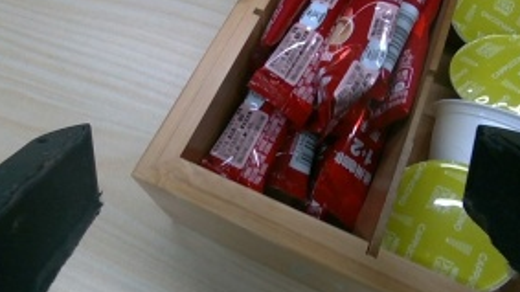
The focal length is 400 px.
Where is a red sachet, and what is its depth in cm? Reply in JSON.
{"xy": [241, 155], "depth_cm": 16.1}
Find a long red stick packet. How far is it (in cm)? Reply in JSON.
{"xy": [355, 46], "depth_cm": 15.3}
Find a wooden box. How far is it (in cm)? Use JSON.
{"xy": [333, 259], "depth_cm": 12.0}
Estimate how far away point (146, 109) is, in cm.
22.8
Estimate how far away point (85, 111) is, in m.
0.23
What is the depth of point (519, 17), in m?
0.20
